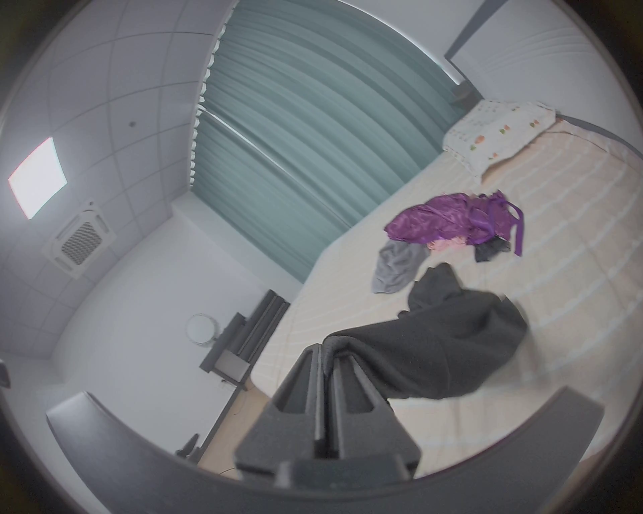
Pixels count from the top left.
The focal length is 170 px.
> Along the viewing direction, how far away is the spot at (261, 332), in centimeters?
250.1 centimeters
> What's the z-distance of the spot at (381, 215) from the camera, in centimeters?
117.5 centimeters
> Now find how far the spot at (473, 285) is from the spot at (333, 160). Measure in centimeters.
158.0 centimeters
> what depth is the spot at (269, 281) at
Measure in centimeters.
290.1 centimeters
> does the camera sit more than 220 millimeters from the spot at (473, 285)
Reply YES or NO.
YES
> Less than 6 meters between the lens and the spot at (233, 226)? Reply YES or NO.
YES
